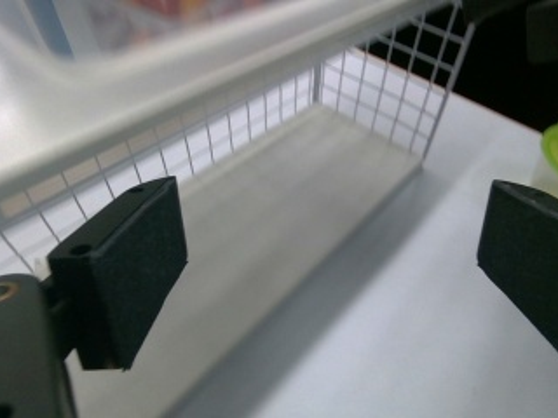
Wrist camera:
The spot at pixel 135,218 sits eighty-two millimetres from the camera.
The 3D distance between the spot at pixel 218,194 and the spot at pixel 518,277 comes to two hundred ninety-seven millimetres.
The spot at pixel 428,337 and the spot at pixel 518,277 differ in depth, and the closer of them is the spot at pixel 518,277.
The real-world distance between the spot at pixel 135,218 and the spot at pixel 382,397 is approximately two hundred thirty-three millimetres.
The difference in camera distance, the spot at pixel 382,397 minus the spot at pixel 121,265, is one hundred seventy-four millimetres.
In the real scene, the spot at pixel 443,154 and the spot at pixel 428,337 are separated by two hundred twenty-eight millimetres, point to point.
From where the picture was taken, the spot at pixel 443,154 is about four hundred twenty-one millimetres away.
